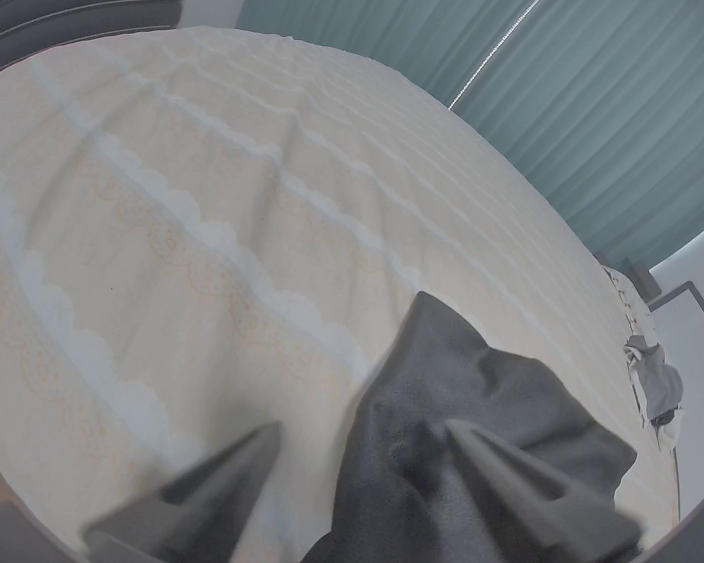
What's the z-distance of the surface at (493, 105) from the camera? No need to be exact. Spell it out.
One hundred twelve centimetres.
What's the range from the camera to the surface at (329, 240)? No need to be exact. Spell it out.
Fifteen centimetres.
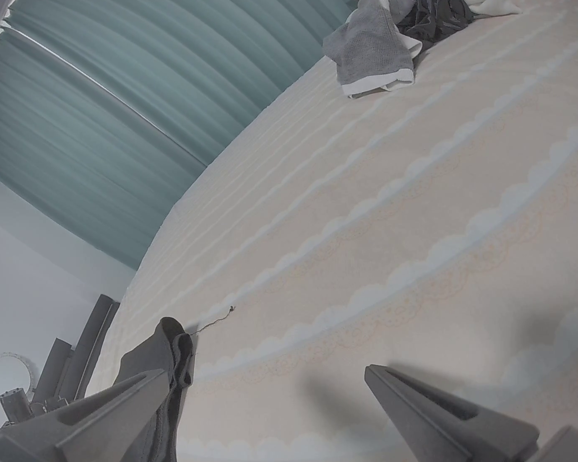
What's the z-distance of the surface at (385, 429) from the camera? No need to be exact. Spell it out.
Seven centimetres.
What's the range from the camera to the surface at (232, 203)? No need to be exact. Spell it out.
Forty-four centimetres.
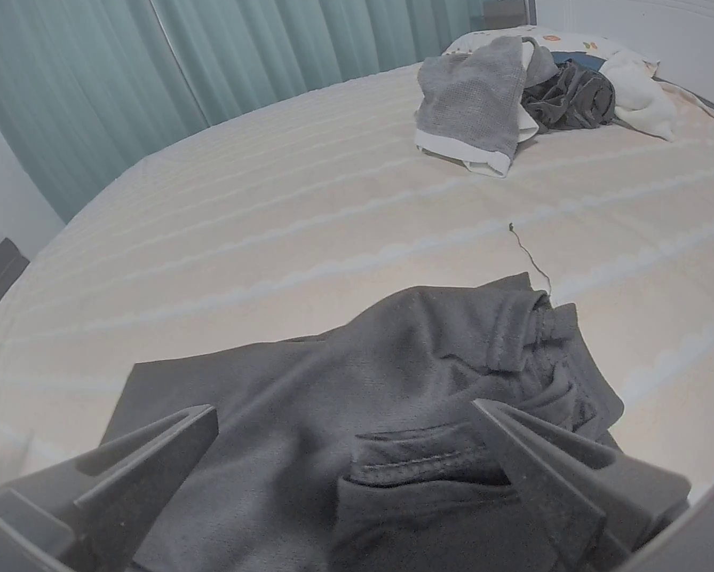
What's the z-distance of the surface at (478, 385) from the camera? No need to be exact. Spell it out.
Thirteen centimetres.
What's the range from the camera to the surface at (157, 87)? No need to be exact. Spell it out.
One hundred six centimetres.
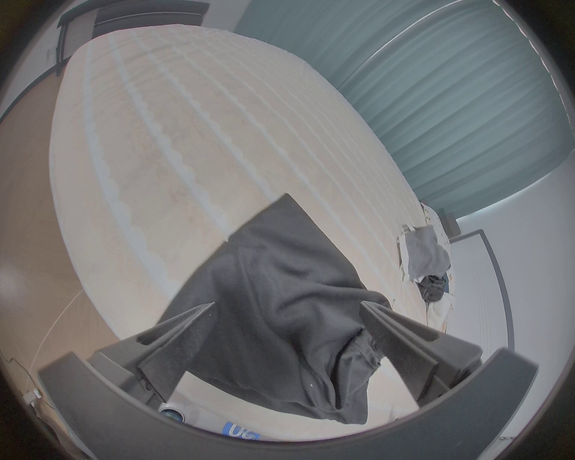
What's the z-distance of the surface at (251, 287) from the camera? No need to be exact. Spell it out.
Thirteen centimetres.
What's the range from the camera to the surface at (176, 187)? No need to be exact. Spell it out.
Thirteen centimetres.
